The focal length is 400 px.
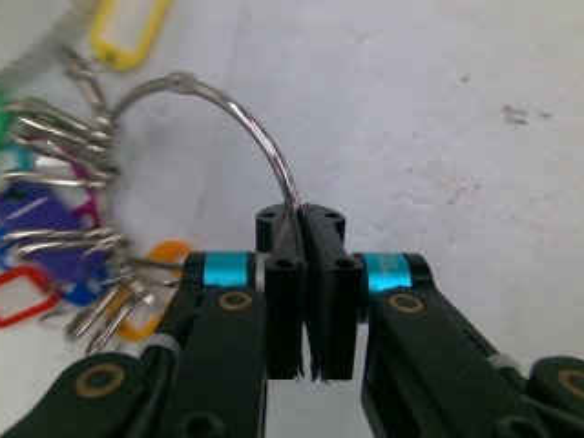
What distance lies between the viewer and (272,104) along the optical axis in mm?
143

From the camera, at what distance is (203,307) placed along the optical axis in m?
0.067

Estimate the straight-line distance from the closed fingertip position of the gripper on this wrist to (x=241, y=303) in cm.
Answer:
4.7

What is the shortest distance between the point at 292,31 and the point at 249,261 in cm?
9.3

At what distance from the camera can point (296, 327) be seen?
78 millimetres

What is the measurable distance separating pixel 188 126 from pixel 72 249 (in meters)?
0.064

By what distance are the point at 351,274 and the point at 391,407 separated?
2.4 centimetres

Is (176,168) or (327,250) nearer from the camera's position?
(327,250)

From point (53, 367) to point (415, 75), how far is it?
0.613 feet

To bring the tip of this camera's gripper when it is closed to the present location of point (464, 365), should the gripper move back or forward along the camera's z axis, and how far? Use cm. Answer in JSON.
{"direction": "back", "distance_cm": 5.8}

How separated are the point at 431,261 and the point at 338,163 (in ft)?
0.165

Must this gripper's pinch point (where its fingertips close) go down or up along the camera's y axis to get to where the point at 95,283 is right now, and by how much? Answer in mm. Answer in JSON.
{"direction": "down", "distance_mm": 18}

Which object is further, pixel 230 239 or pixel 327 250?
pixel 230 239

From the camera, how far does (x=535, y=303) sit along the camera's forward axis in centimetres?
15.2

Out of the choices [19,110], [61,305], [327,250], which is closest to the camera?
[327,250]

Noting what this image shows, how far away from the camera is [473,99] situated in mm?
141

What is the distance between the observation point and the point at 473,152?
144mm

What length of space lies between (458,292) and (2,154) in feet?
0.595

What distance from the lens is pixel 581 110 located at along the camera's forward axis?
0.463 ft

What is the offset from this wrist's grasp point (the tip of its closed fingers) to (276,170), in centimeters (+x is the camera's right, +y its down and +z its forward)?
(-0.6, -2.5, 3.2)

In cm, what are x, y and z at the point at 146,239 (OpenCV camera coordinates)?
(-5.8, 0.8, 15.3)

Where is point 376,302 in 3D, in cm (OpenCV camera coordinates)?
(1.5, 1.5, 7.3)

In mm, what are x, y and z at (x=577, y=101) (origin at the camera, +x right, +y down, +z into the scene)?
(96, -40, 141)

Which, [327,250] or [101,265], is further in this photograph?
[101,265]

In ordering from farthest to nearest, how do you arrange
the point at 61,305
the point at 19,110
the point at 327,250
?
the point at 61,305 > the point at 19,110 > the point at 327,250

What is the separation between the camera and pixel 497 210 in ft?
0.483

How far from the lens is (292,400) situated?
6.37 inches
